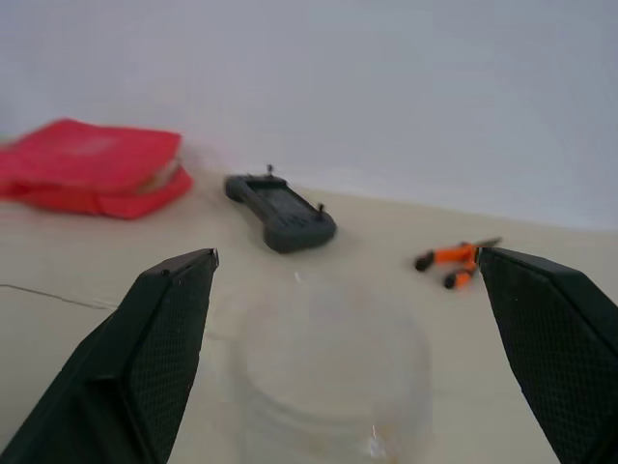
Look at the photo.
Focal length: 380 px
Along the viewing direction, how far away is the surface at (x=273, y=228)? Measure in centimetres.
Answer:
44.5 centimetres.
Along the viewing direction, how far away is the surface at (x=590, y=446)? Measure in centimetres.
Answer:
6.2 centimetres.
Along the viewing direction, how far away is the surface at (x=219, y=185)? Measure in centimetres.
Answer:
60.9 centimetres.
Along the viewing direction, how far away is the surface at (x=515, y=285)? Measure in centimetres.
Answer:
8.4 centimetres.
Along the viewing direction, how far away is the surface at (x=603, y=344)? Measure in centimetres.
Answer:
6.1 centimetres.
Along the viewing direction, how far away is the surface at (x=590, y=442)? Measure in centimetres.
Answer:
6.2 centimetres.
